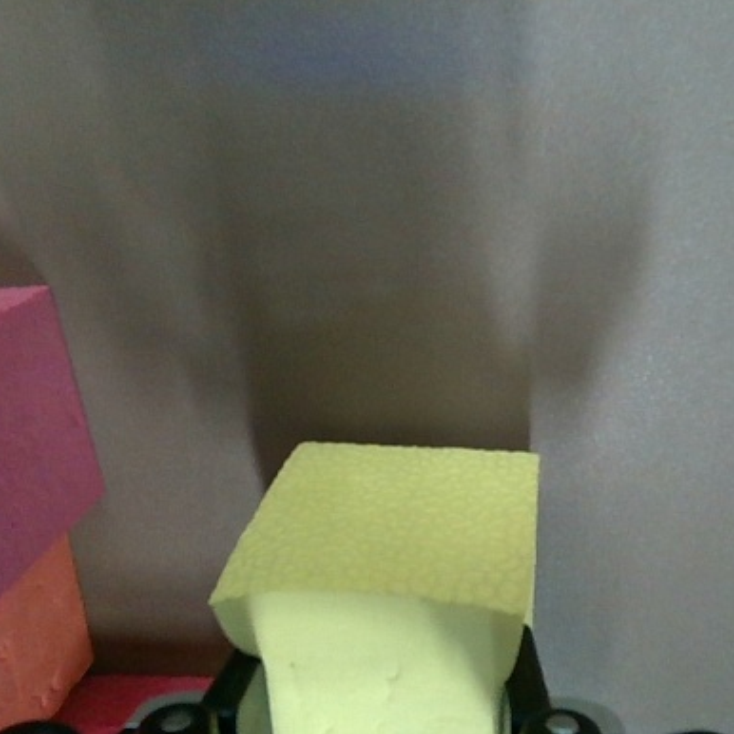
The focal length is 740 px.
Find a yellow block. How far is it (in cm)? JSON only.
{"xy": [377, 580], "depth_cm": 13.1}
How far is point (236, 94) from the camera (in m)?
0.157
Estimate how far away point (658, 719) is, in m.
0.221
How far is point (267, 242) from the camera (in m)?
0.170
